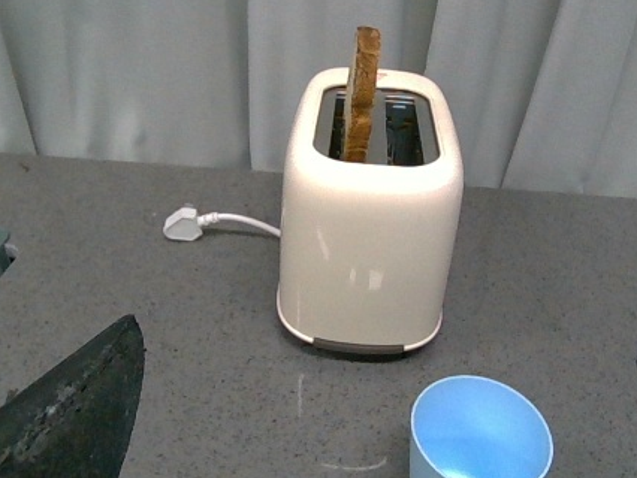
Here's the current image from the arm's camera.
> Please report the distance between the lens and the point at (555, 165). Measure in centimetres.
69.1 centimetres.
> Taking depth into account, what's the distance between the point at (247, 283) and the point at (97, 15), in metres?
0.350 metres.
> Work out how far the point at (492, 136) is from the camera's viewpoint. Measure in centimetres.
69.2 centimetres.
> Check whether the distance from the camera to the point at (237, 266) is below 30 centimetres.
No.
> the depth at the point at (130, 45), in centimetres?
66.7 centimetres.
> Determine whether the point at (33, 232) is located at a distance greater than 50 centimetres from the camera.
Yes.
